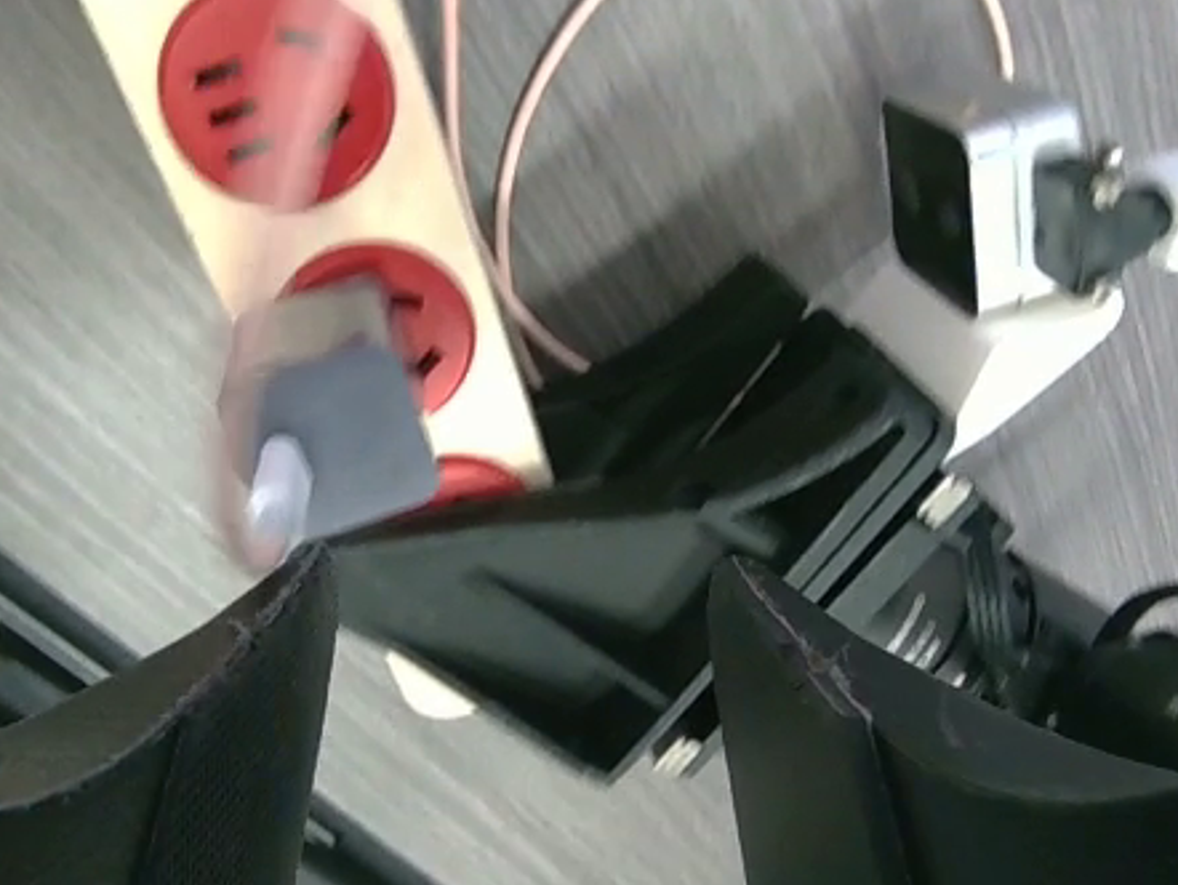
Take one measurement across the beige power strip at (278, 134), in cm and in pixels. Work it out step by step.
Real span ≈ 4.4 cm
Edge pixels: (166, 187), (419, 69)
Span in the image = √((419 − 166)² + (187 − 69)²) = 279 px
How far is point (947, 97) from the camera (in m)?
0.207
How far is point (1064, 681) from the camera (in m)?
0.227
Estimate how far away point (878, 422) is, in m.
0.183
